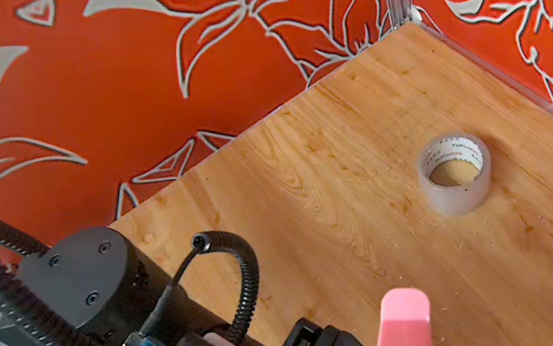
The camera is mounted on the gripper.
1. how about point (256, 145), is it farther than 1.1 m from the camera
no
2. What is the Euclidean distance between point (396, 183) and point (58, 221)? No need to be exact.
0.51 m
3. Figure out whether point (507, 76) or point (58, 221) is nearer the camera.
point (507, 76)
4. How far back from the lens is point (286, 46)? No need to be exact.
0.82 m
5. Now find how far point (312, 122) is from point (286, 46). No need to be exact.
0.14 m
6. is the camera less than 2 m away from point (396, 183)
yes
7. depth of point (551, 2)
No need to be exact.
0.54 m
